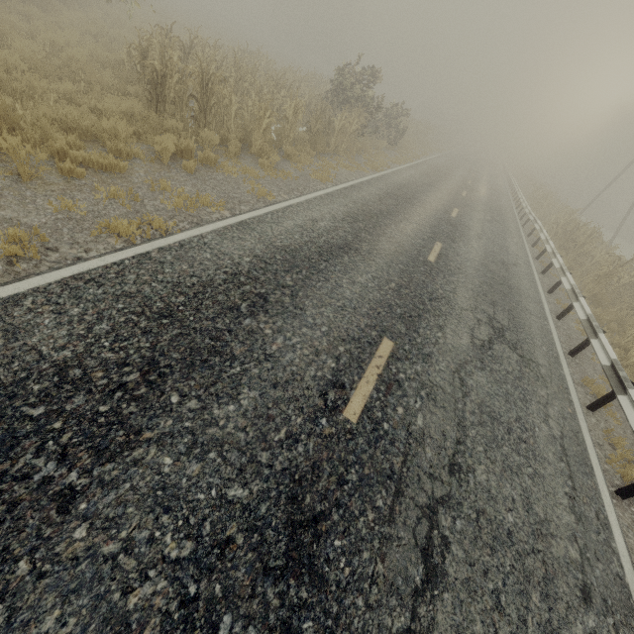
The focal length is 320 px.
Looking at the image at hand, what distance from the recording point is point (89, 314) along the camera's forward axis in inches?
132

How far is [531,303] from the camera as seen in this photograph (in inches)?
353

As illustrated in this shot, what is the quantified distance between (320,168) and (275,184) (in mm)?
3270

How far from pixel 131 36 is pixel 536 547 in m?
21.2

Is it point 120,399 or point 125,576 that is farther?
point 120,399

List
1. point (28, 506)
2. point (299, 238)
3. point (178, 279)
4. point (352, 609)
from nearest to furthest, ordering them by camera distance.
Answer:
point (28, 506)
point (352, 609)
point (178, 279)
point (299, 238)

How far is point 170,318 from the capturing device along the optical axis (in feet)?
12.1

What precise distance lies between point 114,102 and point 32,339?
8.07 meters

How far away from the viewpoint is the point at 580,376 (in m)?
7.15

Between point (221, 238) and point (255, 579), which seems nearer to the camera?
point (255, 579)

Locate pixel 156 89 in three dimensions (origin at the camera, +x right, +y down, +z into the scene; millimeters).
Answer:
(-4257, -6012, 8383)

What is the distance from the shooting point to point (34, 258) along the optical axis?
12.4 feet

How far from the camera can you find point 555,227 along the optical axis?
1944 centimetres

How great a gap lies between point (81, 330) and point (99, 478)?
156 cm

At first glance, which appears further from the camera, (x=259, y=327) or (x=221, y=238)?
(x=221, y=238)

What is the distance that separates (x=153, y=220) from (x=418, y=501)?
5582 mm

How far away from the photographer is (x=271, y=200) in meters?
7.73

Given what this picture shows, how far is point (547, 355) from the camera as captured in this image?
6.94m

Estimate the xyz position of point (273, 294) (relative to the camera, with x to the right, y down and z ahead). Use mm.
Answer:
(-640, -331, 4707)

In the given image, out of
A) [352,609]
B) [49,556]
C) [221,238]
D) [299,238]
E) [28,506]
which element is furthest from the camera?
[299,238]

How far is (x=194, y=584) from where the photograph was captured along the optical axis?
2.09m
